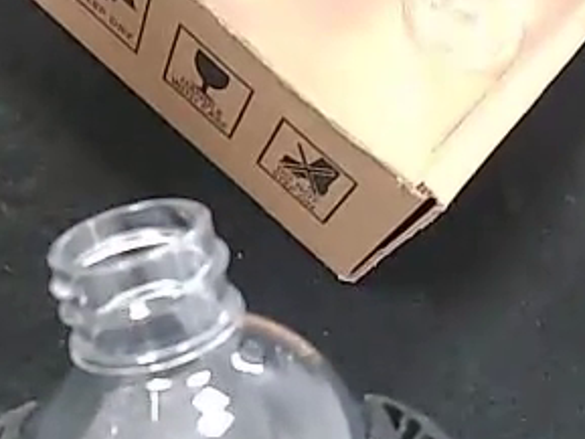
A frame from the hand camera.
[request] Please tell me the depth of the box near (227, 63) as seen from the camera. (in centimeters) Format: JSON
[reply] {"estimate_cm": 20.8}
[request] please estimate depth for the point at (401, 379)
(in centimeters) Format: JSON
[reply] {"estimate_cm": 23.4}
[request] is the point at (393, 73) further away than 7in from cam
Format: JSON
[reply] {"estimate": true}
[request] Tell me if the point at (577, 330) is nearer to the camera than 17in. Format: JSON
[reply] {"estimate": true}
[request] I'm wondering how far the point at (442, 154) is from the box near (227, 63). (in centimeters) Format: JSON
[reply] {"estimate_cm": 5.2}
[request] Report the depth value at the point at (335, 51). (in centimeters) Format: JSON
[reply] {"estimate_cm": 26.7}
